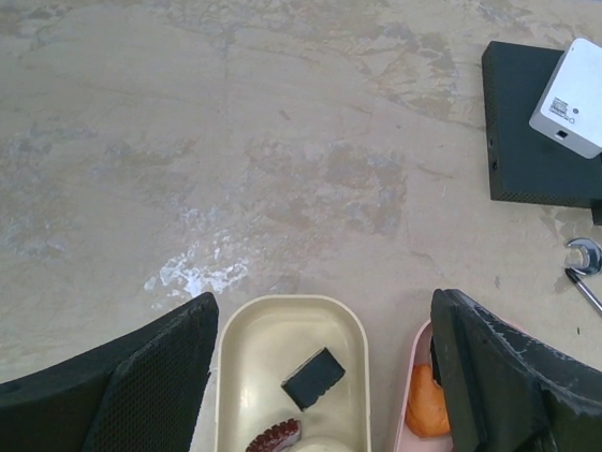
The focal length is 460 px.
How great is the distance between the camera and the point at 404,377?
0.33 metres

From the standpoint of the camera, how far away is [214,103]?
0.42m

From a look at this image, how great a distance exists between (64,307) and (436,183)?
0.32 m

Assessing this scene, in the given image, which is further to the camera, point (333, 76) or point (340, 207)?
point (333, 76)

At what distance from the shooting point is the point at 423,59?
44.6 cm

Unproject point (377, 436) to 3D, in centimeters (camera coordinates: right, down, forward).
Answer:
(5.8, 15.7, 34.1)

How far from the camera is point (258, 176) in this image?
1.321ft

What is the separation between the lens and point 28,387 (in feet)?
0.27

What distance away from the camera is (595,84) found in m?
0.39

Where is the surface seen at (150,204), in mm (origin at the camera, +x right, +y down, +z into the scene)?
(-121, -18, 393)

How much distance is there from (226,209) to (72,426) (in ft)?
1.05

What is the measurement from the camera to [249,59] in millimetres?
439

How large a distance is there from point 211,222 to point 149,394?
0.29 metres

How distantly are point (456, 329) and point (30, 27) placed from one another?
1.567 feet

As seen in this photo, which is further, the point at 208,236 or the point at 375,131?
the point at 375,131

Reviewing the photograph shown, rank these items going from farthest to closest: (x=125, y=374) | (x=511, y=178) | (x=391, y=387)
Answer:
(x=511, y=178)
(x=391, y=387)
(x=125, y=374)

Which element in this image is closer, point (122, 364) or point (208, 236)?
point (122, 364)

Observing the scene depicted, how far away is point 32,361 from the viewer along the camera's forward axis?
0.35m

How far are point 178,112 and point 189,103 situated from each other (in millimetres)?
12

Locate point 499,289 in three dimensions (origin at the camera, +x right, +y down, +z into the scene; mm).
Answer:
(169, 54, 376)

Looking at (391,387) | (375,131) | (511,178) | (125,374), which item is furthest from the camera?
(375,131)

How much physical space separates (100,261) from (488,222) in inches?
12.72

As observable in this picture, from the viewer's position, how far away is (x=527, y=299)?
14.72 inches
